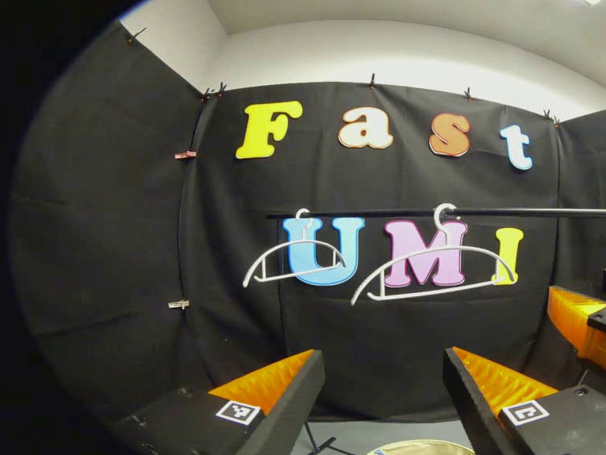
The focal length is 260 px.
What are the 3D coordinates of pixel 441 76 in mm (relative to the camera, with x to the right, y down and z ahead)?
(713, -1036, 1080)

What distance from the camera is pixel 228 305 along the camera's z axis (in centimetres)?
109.9

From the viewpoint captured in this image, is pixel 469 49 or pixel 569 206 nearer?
pixel 569 206

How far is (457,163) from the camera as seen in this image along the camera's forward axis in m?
0.943

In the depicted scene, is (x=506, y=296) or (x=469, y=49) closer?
(x=506, y=296)

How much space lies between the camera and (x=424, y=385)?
90.7 cm

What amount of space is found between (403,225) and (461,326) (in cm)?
60.2

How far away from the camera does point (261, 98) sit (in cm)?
111.2

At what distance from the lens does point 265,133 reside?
3.565ft

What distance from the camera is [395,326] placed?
94.9cm

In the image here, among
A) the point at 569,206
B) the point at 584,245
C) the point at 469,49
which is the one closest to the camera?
the point at 584,245

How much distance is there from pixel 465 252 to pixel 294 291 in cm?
75.7

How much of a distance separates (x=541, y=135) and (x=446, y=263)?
1000 millimetres

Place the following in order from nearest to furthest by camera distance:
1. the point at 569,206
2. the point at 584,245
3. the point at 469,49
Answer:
the point at 584,245 → the point at 569,206 → the point at 469,49

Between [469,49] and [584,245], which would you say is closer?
[584,245]

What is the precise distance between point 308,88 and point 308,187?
0.577 metres

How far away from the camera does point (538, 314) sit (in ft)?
2.626

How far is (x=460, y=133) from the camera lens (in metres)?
0.941

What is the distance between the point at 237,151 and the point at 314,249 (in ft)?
2.017

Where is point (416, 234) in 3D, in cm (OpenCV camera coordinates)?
(45.4, 3.2, 95.1)

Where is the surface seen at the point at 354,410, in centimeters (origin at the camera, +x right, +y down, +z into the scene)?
(16.7, 107.9, 98.5)

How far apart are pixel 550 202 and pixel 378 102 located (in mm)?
1056

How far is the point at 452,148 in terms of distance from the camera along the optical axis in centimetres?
94.9
